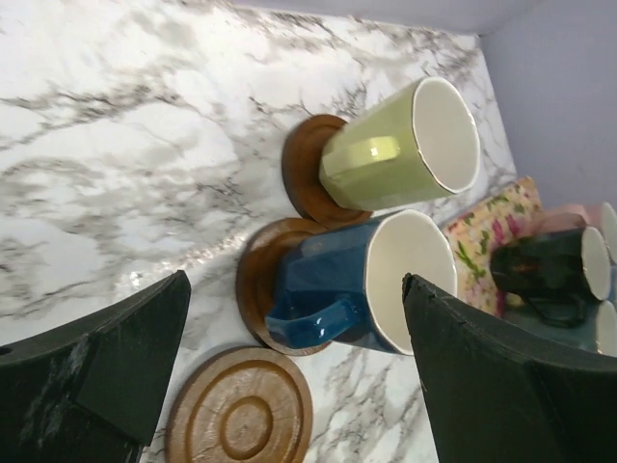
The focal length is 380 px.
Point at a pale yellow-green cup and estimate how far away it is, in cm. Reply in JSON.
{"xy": [410, 149], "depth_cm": 24.0}
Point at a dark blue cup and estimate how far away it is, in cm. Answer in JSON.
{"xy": [339, 279], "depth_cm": 20.8}
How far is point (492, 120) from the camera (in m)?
0.581
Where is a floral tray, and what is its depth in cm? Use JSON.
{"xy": [494, 222], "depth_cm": 52.6}
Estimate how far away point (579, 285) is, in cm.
40.8
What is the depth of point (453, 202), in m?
0.478
